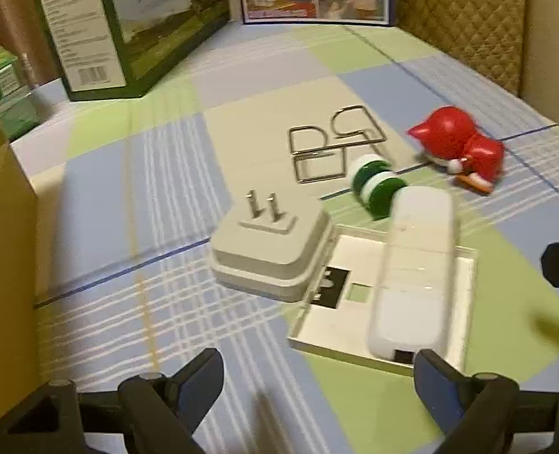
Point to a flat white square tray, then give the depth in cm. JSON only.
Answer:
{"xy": [461, 307], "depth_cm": 20.9}

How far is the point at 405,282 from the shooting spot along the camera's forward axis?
20.7 cm

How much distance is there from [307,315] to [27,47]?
143.6cm

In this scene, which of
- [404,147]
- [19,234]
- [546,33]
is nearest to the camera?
[19,234]

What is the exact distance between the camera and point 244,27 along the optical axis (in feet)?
1.945

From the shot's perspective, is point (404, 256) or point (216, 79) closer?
point (404, 256)

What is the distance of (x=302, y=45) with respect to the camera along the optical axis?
505mm

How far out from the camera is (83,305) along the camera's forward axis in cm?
25.2

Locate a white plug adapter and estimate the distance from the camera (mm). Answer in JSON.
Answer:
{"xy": [270, 248], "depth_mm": 228}

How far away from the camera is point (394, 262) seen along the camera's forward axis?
21.7 cm

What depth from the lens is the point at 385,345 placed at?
7.53 inches

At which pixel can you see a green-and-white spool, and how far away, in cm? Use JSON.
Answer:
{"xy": [377, 184], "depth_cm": 25.7}

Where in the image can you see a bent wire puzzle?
(332, 150)

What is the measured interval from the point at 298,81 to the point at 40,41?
1.229 m

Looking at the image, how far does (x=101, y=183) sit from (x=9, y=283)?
139mm

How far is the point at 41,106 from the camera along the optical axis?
0.499m

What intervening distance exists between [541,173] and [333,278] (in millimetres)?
196

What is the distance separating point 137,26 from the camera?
418 mm

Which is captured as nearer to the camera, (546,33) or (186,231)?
(186,231)

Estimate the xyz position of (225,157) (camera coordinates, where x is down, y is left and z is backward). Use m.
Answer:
(-0.057, 0.045, -0.342)

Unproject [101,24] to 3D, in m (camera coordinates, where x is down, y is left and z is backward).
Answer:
(-0.222, 0.198, -0.392)
